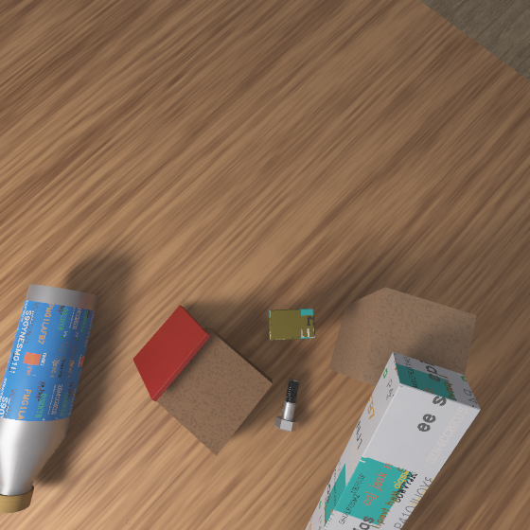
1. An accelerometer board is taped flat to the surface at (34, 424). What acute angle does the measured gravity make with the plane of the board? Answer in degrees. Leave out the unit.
56
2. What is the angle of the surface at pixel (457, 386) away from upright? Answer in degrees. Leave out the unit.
35
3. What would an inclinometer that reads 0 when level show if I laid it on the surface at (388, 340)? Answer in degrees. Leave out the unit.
0
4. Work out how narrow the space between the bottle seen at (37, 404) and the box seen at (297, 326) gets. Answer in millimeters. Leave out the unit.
171
